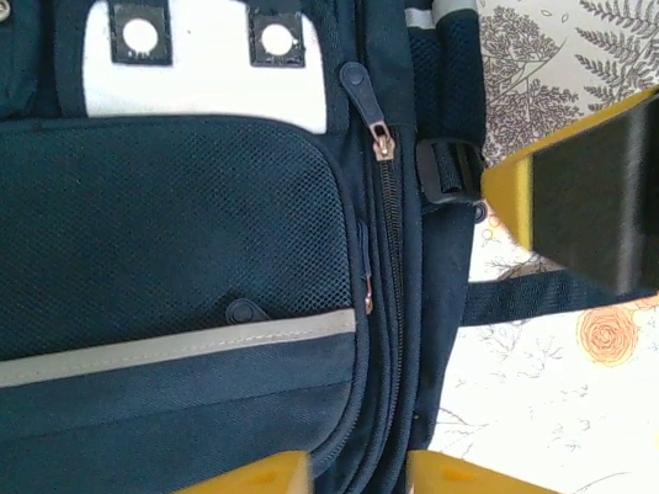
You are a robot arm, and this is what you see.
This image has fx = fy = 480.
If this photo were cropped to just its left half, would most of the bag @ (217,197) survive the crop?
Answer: yes
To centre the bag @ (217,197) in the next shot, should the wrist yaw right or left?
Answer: left
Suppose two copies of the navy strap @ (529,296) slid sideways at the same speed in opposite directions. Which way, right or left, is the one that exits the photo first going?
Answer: right
